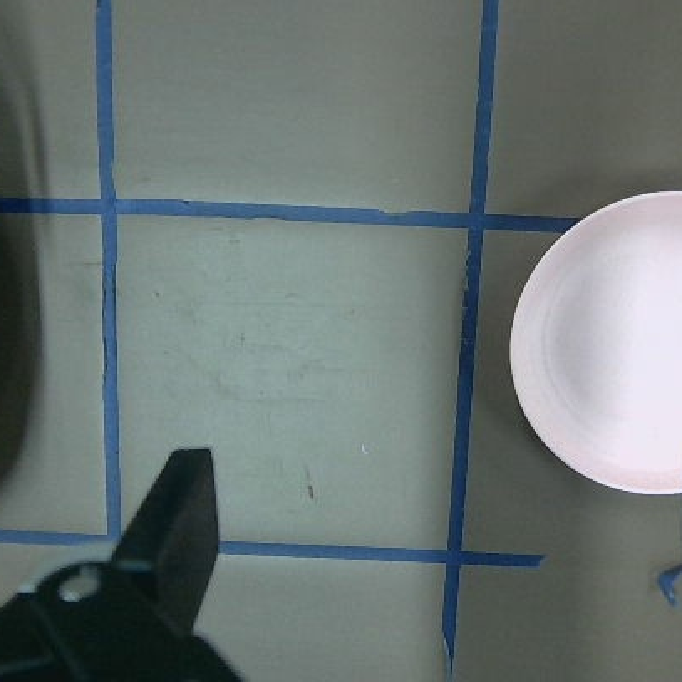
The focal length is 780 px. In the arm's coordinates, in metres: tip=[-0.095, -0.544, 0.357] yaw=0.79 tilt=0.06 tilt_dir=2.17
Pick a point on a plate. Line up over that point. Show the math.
Plate: at (667, 342)
Where the gripper would land: (417, 254)
Error right in the image ≈ 0.163 m
Error up in the image ≈ -0.061 m
Image right, in the arm's axes = (cos(yaw), sin(yaw)) = (cos(0.79), sin(0.79)) = (0.704, 0.710)
Image up, in the arm's axes = (-sin(yaw), cos(yaw)) = (-0.710, 0.704)
Move = error right × image right + error up × image up = 0.163 × (0.704, 0.710) + (-0.061) × (-0.710, 0.704) = (0.158, 0.073) m
Goal = tip + move = (-0.095, -0.544) + (0.158, 0.073) = (0.063, -0.471) m
Distance to move = √(0.158² + 0.073²) = 0.174 m
Already lined up (within 0.02 m)? 0.174 ≥ 0.02, so no
